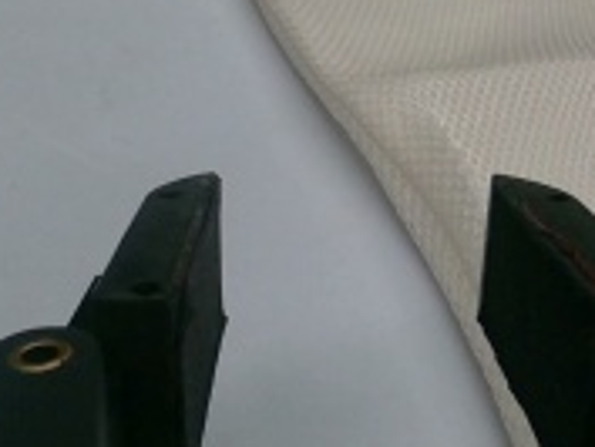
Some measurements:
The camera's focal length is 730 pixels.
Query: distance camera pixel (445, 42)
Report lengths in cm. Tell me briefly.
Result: Maybe 29.3cm.
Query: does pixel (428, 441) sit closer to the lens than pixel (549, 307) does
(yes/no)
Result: No
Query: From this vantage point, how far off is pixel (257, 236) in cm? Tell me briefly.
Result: About 21.8cm.
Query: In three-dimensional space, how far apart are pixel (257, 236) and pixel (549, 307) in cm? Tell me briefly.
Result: Looks like 13.9cm.
